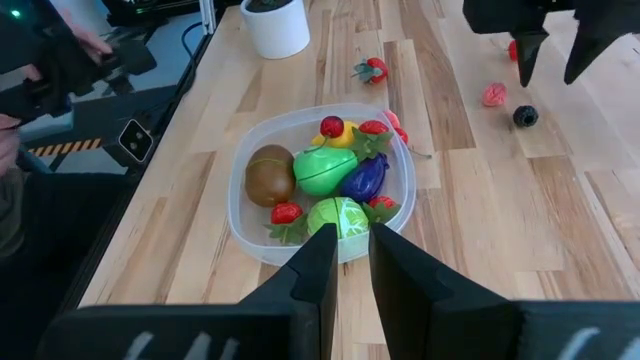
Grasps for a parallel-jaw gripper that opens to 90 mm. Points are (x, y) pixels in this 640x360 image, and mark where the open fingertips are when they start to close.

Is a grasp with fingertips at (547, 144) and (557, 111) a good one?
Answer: No

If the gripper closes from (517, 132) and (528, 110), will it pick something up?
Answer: Yes

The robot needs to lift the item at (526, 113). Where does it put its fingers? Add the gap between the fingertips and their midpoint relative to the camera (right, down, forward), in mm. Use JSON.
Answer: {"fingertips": [[496, 111], [553, 128]], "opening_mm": 58, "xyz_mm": [214, -68, 352]}

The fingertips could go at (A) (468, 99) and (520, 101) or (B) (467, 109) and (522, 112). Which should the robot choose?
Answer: A

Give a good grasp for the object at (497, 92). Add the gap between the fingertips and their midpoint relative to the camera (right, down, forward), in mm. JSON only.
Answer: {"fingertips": [[473, 96], [514, 101]], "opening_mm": 44, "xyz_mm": [194, -97, 379]}

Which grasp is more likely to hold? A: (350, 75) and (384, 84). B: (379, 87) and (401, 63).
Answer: A

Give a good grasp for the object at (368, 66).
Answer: [[339, 80], [404, 76]]

